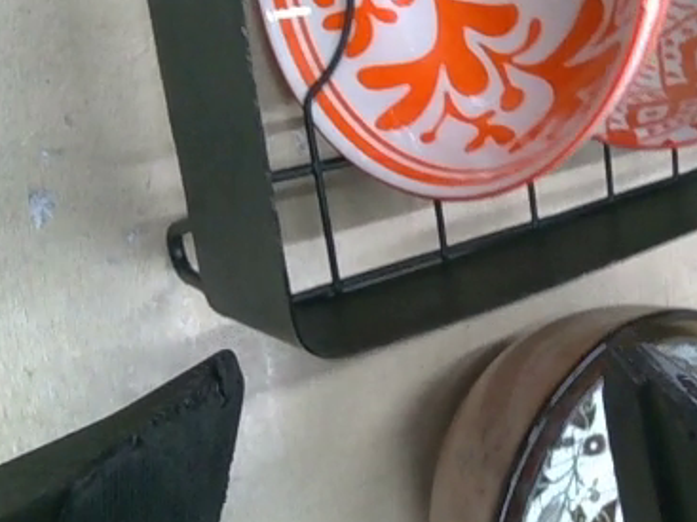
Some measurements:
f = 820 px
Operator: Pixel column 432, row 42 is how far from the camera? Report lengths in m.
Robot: 0.223 metres
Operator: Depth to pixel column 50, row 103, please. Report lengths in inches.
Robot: 8.2 inches
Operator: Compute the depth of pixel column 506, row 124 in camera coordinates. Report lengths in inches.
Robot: 7.9 inches
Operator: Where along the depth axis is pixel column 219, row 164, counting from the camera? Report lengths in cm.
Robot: 17.8 centimetres
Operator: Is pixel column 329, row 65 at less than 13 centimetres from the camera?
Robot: no
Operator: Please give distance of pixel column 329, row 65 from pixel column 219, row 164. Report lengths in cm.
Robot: 5.2 centimetres
